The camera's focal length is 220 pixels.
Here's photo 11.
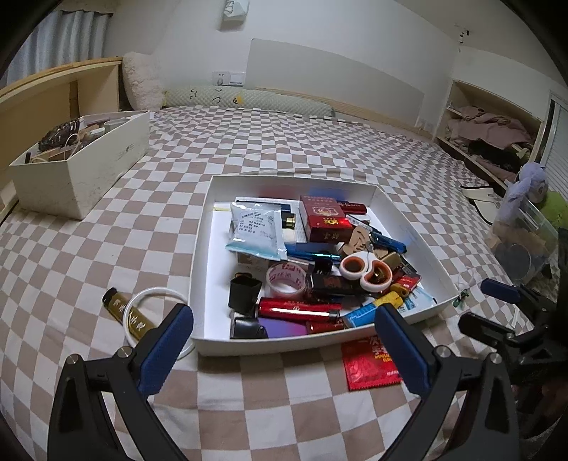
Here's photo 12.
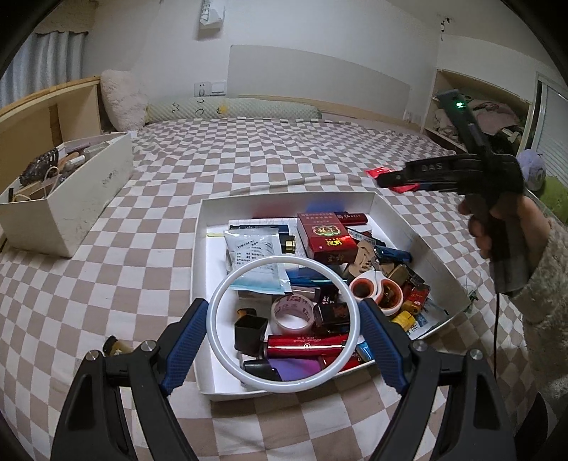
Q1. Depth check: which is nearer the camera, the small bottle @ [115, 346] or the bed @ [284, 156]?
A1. the small bottle

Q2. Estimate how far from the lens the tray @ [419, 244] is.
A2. 287 mm

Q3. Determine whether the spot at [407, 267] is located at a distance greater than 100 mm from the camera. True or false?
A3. true

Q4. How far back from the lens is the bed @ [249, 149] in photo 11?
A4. 534 mm

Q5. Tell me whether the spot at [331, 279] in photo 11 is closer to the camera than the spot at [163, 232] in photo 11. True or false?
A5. true

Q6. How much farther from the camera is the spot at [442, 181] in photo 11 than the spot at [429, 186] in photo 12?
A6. 449 mm

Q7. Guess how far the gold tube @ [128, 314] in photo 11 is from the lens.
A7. 169 mm

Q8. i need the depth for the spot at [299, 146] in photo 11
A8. 594 mm

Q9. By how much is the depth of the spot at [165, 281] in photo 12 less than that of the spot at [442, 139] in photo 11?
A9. 936 mm

